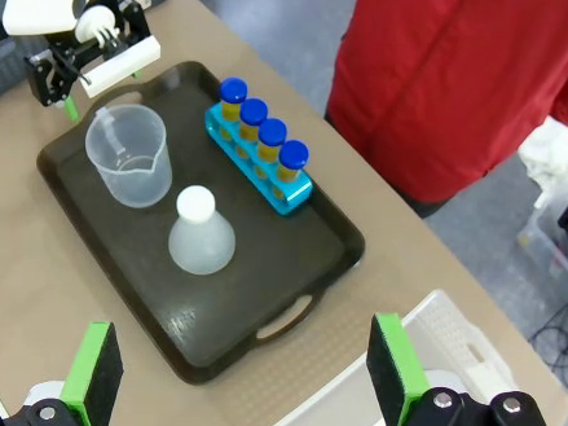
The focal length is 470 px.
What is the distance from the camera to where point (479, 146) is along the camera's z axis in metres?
0.608

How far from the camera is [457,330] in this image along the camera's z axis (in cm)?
53.2

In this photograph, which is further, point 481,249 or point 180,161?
point 481,249

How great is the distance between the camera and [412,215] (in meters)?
0.646

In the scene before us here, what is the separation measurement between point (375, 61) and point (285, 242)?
29.1 centimetres

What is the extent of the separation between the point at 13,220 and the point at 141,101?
0.256 m

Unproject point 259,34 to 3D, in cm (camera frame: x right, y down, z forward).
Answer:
(-9.7, -77.1, 192.9)

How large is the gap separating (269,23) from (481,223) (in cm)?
122.4

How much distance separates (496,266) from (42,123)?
157.8 cm

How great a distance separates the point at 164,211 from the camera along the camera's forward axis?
0.604 m

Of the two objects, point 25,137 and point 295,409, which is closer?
point 295,409

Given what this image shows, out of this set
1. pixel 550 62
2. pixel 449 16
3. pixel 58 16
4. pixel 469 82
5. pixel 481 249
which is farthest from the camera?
pixel 481 249

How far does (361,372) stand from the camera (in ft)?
1.840

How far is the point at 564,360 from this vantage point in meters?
1.515

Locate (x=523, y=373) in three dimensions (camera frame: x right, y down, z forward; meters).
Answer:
(0.338, 0.224, 0.574)

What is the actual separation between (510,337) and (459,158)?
264 mm

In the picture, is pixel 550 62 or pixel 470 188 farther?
pixel 470 188

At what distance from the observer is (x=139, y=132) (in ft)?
1.842

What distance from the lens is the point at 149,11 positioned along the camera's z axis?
2.443 ft

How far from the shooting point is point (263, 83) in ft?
2.310

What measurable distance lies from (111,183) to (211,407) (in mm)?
290

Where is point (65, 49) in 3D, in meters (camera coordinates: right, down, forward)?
(-0.193, -0.146, 0.369)

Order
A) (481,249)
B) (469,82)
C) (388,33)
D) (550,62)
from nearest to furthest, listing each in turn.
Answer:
(550,62) → (469,82) → (388,33) → (481,249)
